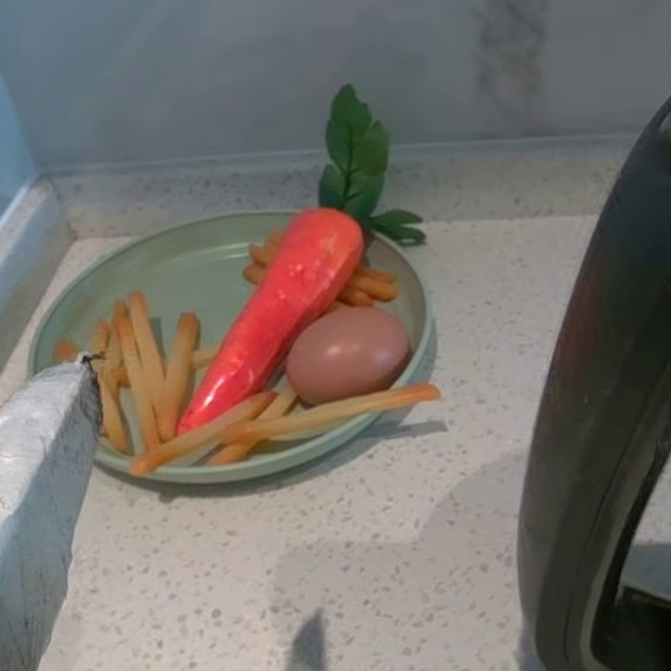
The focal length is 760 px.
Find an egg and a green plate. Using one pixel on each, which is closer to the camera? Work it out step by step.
Egg: pixel (351, 348), depth ≈ 33.6 cm
Green plate: pixel (179, 263), depth ≈ 44.1 cm
Compare the depths: 33.6 < 44.1
Closer to the camera: egg
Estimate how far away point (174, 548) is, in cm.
31.7
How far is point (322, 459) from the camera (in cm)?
34.3
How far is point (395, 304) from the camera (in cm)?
39.7
